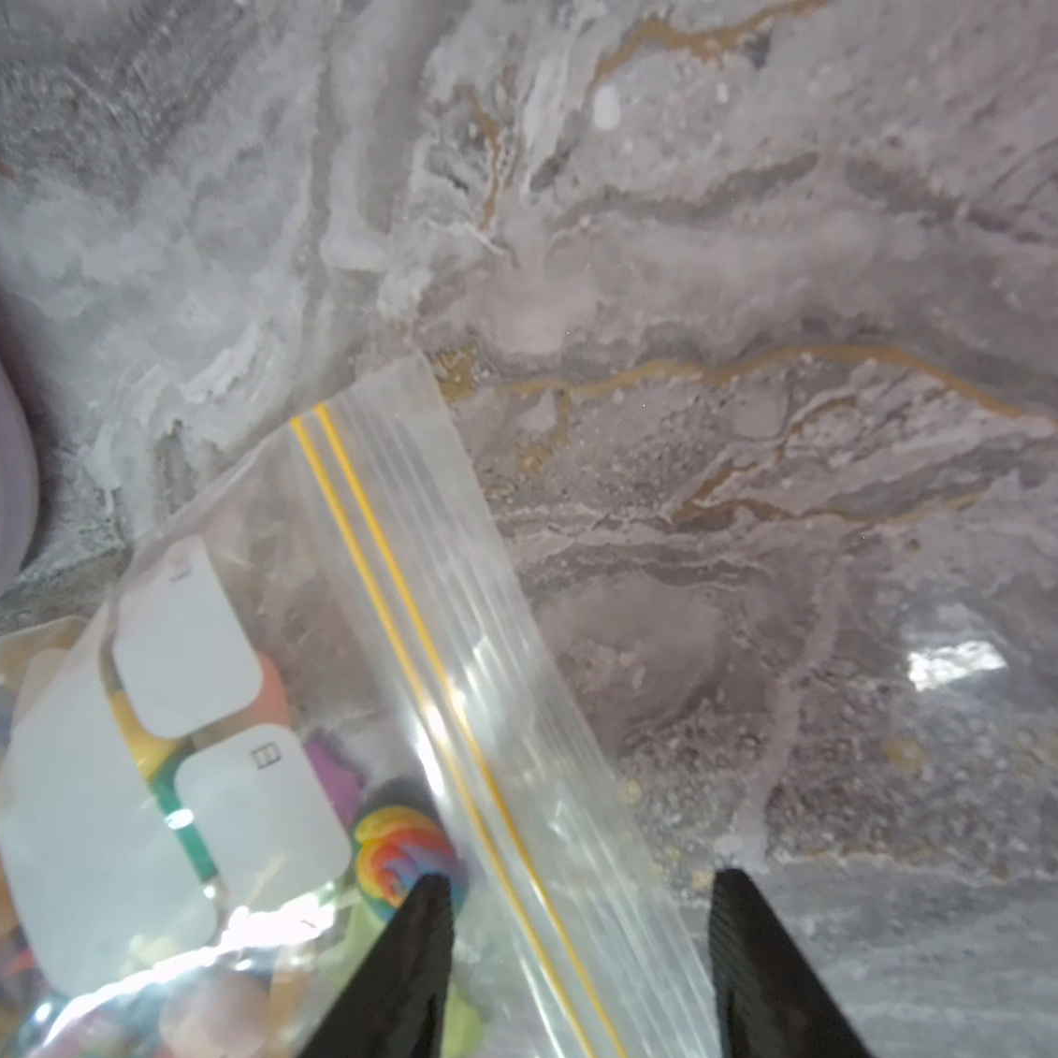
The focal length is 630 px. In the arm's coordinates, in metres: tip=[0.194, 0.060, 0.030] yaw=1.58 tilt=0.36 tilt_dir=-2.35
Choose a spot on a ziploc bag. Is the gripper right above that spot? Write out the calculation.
Ziploc bag: at (51, 886)
Spot straight below the gripper: (608, 817)
Error right in the image ≈ -0.082 m
Error up in the image ≈ 0.000 m
Image right, in the arm's axes = (cos(yaw), sin(yaw)) = (cos(1.58), sin(1.58)) = (-0.009, 1.000)
Image up, in the arm's axes = (-sin(yaw), cos(yaw)) = (-1.000, -0.009)
Move = error right * image right + error up * image up = -0.082 * (-0.009, 1.000) + 0.000 * (-1.000, -0.009) = (0.001, -0.082) m
Target = tip + move = (0.194, 0.060) + (0.001, -0.082) = (0.195, -0.022) m
Distance to move = sqrt(0.001^2 + (-0.082)^2) = 0.082 m
Lined up (within 0.02 m)? 0.082 >= 0.02, so no
